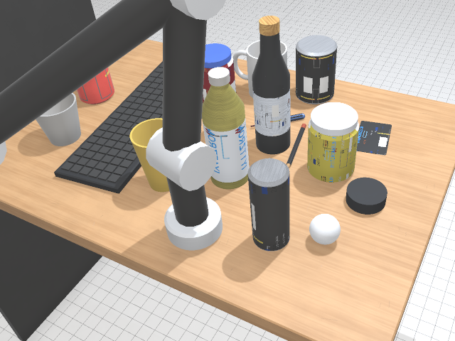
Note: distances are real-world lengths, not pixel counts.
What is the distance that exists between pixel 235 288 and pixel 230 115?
0.241 meters

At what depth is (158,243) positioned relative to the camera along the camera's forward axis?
739 millimetres

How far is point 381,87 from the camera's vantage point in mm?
2159

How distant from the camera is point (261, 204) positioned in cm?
64.7

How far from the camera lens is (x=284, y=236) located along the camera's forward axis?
694 millimetres

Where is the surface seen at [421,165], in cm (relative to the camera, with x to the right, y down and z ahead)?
(31.2, -0.7, 81.3)

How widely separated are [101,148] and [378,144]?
48.3cm

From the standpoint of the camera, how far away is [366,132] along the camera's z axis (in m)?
0.886

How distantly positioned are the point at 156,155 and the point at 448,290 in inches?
43.12

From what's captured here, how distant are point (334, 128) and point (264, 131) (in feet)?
0.471

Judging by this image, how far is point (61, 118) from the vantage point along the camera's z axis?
0.885m

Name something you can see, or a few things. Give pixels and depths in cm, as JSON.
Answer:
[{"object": "pen", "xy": [296, 145], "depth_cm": 86.5}, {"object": "ball", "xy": [324, 229], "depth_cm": 68.3}]

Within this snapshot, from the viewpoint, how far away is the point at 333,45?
0.902 meters

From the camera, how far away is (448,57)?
2284 millimetres

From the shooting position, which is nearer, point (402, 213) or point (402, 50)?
point (402, 213)

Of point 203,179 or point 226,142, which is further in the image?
point 226,142

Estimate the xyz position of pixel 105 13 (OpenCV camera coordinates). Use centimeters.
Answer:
(-13.3, -17.1, 54.9)

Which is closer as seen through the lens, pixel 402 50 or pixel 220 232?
pixel 220 232
